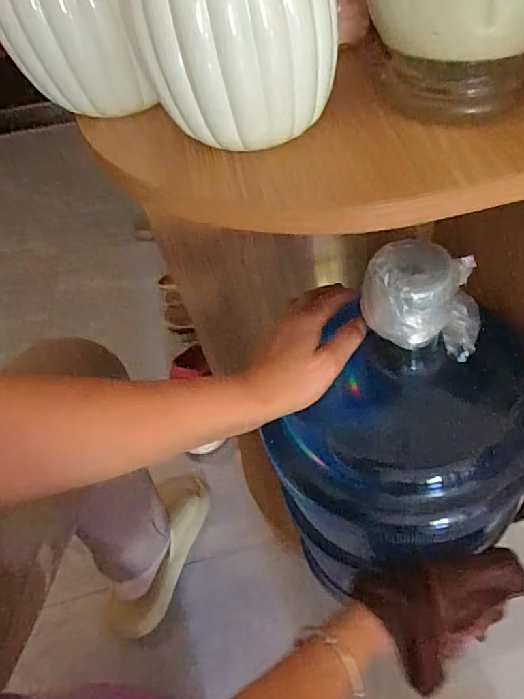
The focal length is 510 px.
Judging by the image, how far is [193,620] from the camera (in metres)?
0.815

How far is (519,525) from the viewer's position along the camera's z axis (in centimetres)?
73.7

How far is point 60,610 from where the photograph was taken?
2.794 ft

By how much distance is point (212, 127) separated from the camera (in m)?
0.300

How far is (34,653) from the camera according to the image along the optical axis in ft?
2.704

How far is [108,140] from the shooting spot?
1.264ft

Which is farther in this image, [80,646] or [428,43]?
[80,646]

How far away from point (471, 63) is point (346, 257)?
14.81 inches

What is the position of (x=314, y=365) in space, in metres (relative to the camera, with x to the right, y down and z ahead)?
(0.046, 0.015, 0.389)

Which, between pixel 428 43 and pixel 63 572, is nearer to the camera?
pixel 428 43

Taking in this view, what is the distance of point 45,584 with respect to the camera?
485mm

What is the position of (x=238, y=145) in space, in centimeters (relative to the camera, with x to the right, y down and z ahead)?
(-0.8, -11.5, 30.2)

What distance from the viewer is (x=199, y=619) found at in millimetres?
814

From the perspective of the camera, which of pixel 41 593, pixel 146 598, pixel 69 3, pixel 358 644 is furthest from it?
pixel 146 598

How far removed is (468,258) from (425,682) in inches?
13.25

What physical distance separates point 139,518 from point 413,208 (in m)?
0.542

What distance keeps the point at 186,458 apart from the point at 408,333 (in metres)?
0.670

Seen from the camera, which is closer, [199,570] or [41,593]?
[41,593]

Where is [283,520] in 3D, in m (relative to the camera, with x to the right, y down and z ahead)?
(0.049, 0.294, 0.853)

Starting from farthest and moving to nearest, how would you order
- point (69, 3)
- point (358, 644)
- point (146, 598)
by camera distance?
point (146, 598) → point (358, 644) → point (69, 3)

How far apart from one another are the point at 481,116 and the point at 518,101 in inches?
0.95

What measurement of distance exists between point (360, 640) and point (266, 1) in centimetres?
41.8

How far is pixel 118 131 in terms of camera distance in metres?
0.377
